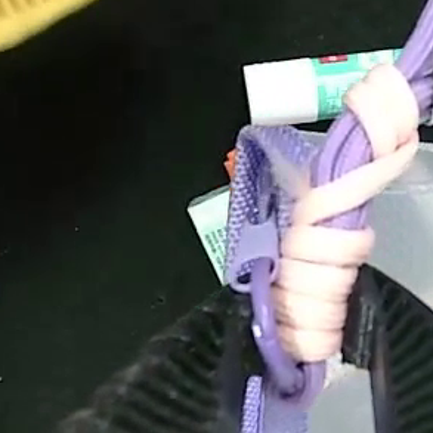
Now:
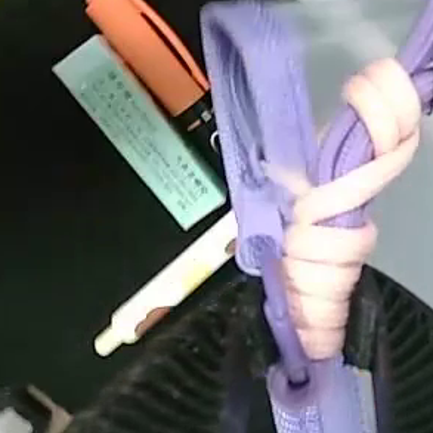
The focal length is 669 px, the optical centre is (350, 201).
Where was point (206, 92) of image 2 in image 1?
hidden
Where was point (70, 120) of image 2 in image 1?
[179, 251]
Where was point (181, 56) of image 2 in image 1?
hidden
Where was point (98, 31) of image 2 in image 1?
[225, 179]
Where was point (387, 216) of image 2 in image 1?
out of view
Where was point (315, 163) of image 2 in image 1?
moved
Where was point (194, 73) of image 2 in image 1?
hidden
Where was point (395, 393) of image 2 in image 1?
on the gripper
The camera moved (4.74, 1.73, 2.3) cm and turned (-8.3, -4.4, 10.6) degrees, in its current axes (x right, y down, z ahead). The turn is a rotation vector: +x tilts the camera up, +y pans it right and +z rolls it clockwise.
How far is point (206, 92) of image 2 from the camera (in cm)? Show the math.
Same point in image 1: hidden, so can't triangulate
Depth by eye: about 20.2 cm
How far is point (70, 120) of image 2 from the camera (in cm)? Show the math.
Same point in image 1: (179, 251)
Lens distortion: small
With the camera's turn undone = (179, 251) rotated by (8.3, 4.4, -10.6) degrees = (236, 180)
Shift in x = 236 - 70 = 166 px
Pixels from centre = 236 - 350 = -114 px
Depth = (focal length * move right - pixels from centre * move ahead) / shift = (669 * 4.74 - (-114) * 2.3) / 166 = (3171.06 - (-262.2)) / 166 = 3433.26 / 166 = 20.7 cm
